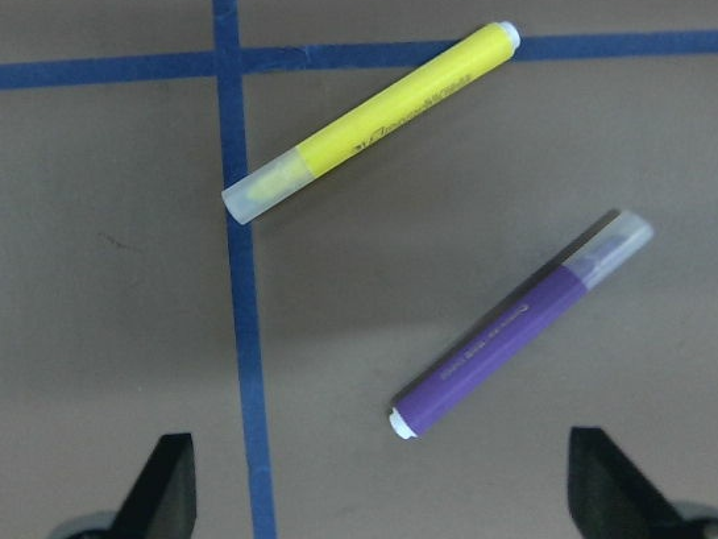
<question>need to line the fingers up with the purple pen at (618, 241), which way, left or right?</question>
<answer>Right</answer>
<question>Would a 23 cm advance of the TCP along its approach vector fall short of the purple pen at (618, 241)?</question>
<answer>No</answer>
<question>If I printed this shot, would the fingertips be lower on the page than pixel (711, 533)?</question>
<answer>No</answer>
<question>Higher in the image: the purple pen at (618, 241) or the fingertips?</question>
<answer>The purple pen at (618, 241)</answer>
